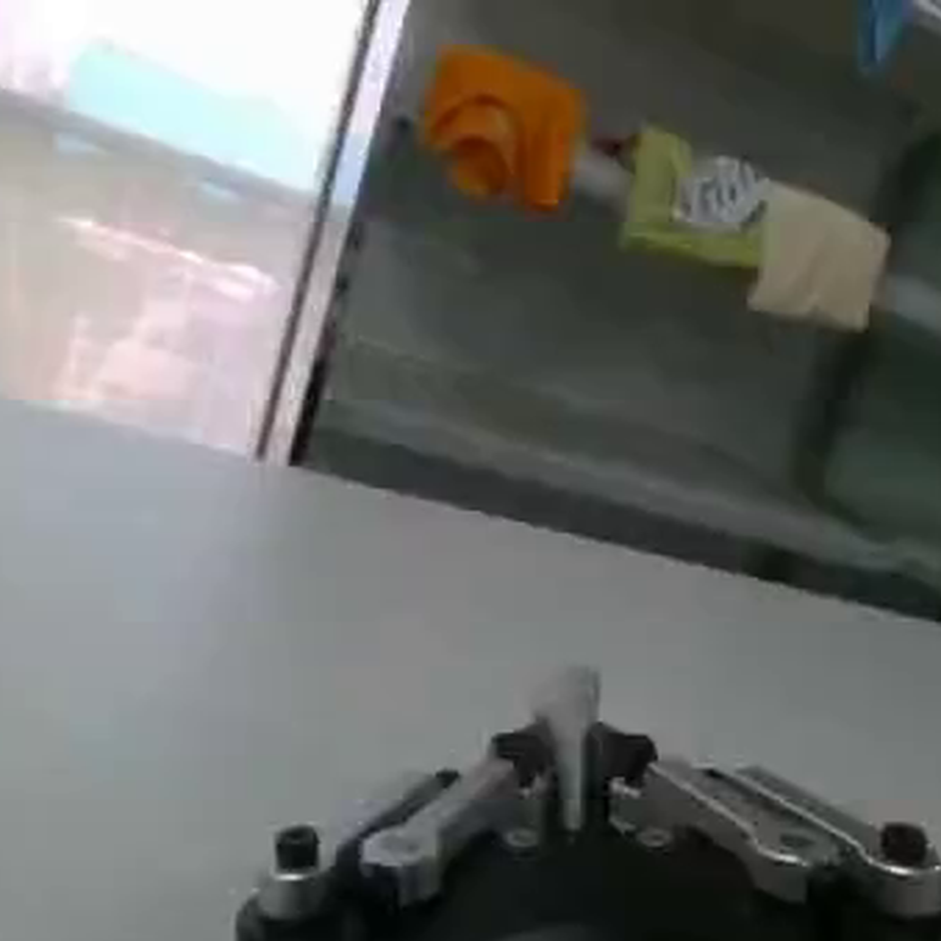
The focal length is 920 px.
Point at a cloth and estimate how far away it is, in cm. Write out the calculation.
Position in the image: (503, 115)
Opposite edges: (425, 107), (573, 147)
Apparent span = √((573 - 425)² + (147 - 107)²) = 153 px
True span ≈ 17.5 cm
Depth = focal length × true span / apparent span = 920 × 17.5 / 153 = 105.2 cm
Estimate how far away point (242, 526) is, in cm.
44.9
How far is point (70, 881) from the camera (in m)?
0.209
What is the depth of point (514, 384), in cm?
153.9
